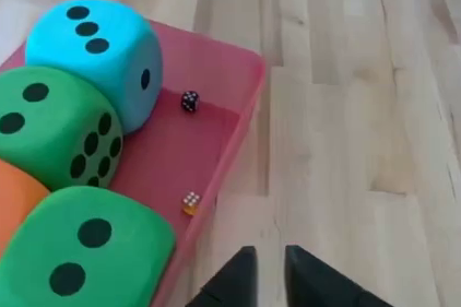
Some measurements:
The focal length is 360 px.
Shifting the gripper to the camera's left: is that moving closer to the teal die at x=92, y=39?
Answer: yes
If the teal die at x=92, y=39 were pushed sideways toward the image's middle, would it go left or right?
Answer: right
